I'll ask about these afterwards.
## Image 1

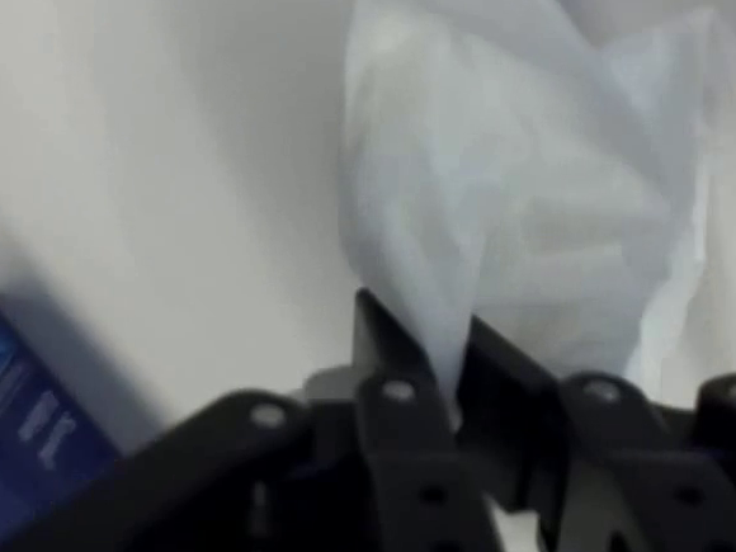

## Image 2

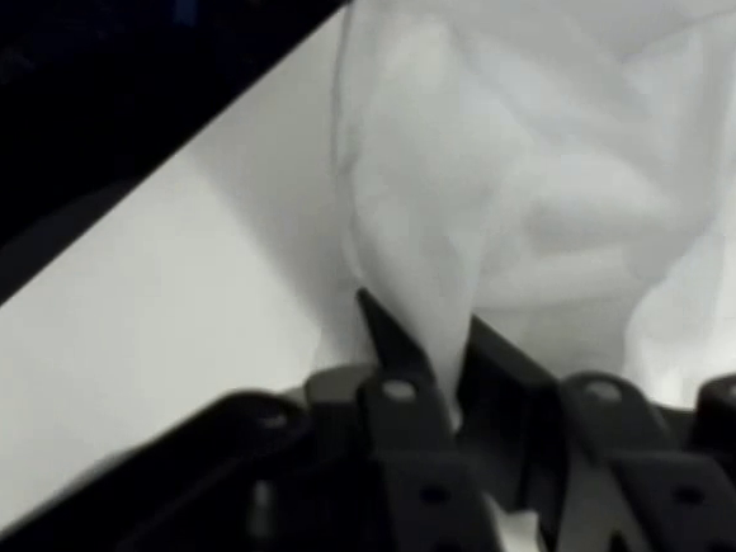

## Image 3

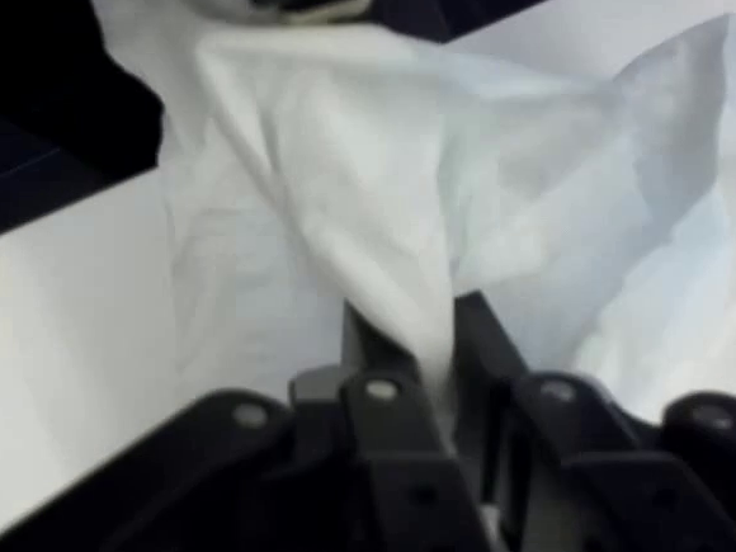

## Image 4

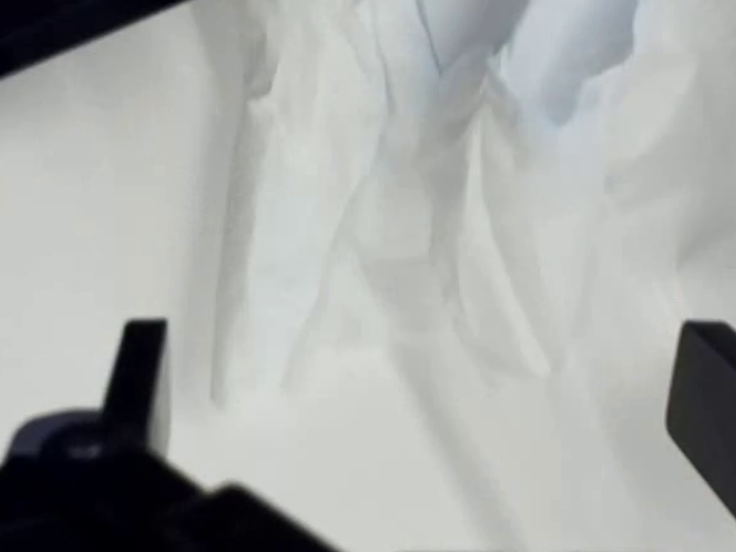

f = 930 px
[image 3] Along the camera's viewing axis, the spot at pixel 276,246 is 7.5 in out.
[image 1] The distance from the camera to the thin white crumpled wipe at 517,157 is 6.6 in.
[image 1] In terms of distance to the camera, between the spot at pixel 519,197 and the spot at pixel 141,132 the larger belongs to the spot at pixel 141,132.
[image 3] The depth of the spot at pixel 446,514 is 3.8 in.
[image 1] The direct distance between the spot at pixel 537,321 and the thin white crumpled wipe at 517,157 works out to 1.1 in.
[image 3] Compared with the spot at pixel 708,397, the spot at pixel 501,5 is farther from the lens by 33.1 in.
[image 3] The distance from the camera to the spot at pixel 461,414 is 6.0 in.
